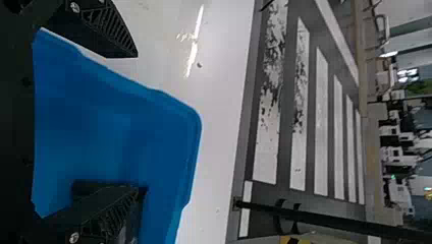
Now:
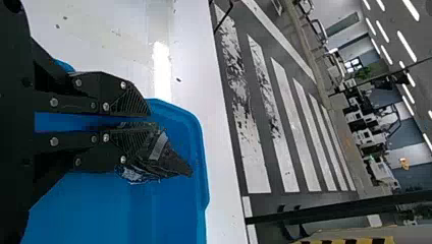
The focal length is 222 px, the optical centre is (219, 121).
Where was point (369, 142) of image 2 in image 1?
[396, 162]
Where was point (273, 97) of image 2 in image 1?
[306, 90]
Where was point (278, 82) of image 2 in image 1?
[317, 76]
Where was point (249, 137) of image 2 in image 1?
[268, 125]
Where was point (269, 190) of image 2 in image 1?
[274, 182]
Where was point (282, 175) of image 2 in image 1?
[292, 170]
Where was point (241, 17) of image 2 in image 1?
out of view
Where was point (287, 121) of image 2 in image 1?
[314, 118]
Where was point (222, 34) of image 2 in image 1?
[271, 11]
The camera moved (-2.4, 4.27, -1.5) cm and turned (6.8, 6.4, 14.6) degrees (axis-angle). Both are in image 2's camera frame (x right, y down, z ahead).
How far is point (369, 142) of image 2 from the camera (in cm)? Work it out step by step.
In image 1: (396, 162)
Lens distortion: small
Corrected for the turn = (396, 162) rotated by (-6.8, -6.4, -14.6) degrees = (369, 145)
Parallax in y = 145 - 142 = 3 px, too small to triangulate
Estimated depth ≈ 616.1 cm
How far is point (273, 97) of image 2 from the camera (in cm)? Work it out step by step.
In image 1: (306, 90)
Lens distortion: small
Corrected for the turn = (306, 90) rotated by (-6.8, -6.4, -14.6) degrees = (271, 100)
Parallax in y = 100 - 97 = 3 px, too small to triangulate
Estimated depth ≈ 312.9 cm
